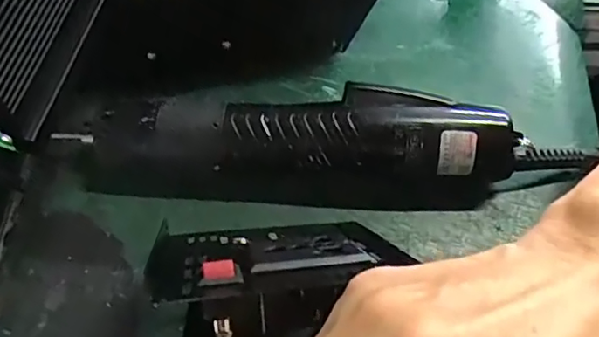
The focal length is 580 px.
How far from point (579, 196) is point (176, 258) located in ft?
0.534

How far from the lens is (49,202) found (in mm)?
278

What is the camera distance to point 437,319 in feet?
0.437

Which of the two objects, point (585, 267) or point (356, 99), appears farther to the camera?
point (356, 99)

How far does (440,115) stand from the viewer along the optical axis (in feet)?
0.878

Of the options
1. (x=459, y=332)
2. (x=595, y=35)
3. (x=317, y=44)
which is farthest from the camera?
(x=595, y=35)

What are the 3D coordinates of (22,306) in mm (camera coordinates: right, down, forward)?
(-122, 61, 255)

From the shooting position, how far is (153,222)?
0.276 meters

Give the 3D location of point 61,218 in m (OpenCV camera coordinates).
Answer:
(-0.113, 0.024, 0.275)

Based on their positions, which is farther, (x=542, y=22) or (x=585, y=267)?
(x=542, y=22)

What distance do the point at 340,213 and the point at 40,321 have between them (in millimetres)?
144

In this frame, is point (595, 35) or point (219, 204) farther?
point (595, 35)

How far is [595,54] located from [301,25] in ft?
0.720

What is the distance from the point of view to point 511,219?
0.281m

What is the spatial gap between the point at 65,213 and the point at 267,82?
124mm

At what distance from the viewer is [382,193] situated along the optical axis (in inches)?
10.97

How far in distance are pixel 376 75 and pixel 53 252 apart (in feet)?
0.630

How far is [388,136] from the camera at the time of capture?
0.260 meters

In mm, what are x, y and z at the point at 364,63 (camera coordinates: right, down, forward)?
(37, -60, 328)

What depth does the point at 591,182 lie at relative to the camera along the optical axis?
0.185m

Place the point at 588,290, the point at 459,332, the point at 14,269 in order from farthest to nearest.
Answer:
the point at 14,269 → the point at 588,290 → the point at 459,332

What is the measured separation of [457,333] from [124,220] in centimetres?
18.9

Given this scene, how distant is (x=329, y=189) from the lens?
277 mm
